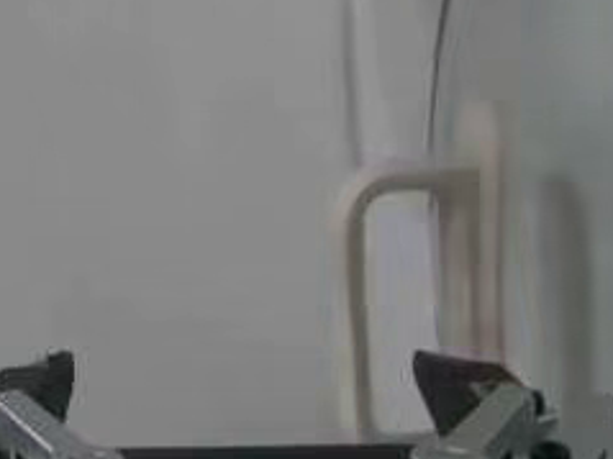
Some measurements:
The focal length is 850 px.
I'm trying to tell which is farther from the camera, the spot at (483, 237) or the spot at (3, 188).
The spot at (3, 188).
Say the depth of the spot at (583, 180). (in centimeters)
About 24.8 cm.
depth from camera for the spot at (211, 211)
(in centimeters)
About 59.2 cm.
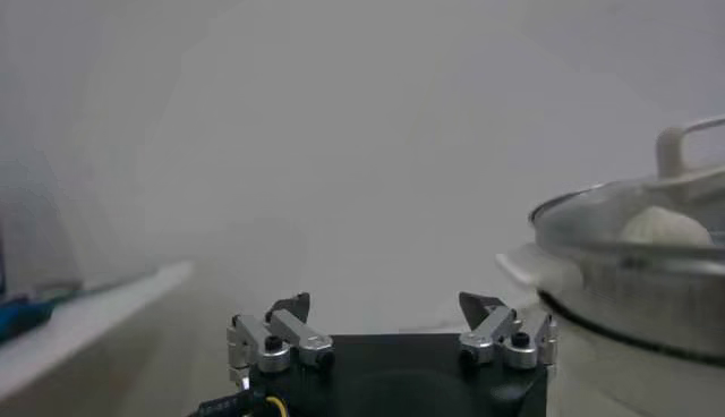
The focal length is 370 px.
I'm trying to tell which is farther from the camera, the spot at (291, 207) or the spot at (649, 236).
The spot at (291, 207).
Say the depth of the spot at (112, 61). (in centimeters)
About 60.4 cm.
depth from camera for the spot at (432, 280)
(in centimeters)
About 63.6 cm.
